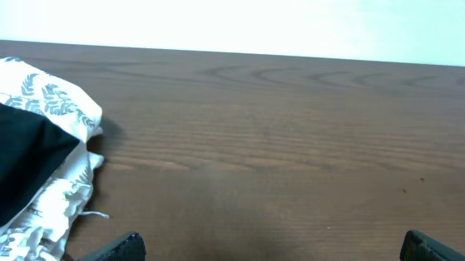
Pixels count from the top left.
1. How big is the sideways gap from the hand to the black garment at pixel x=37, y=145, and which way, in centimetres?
18.3 cm left
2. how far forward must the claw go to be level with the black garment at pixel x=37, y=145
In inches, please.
4.8 in
